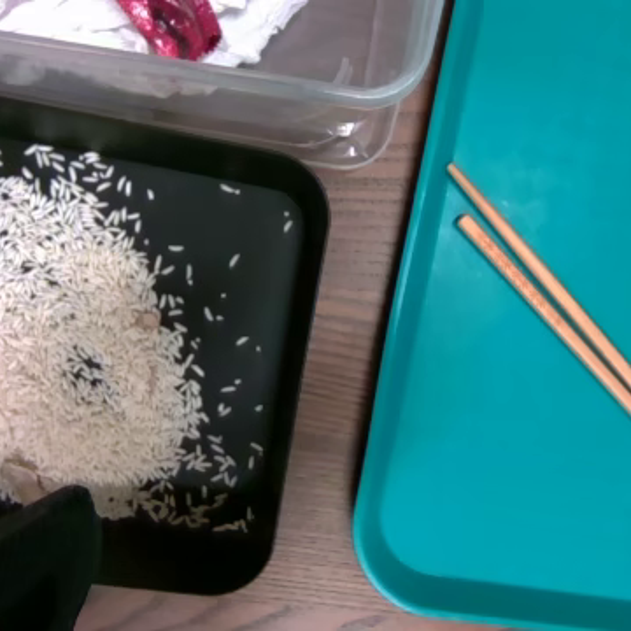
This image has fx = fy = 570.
Operator: How far is the crinkled red wrapper laterally from where the fingertips are?
Robot: left by 79 millimetres
Operator: Please report the distance between the lens and the crinkled red wrapper.
Robot: 223 millimetres
Operator: Is the crinkled red wrapper higher or lower than the gripper's aim point in the wrist camera, and by what distance?
Robot: up by 77 millimetres
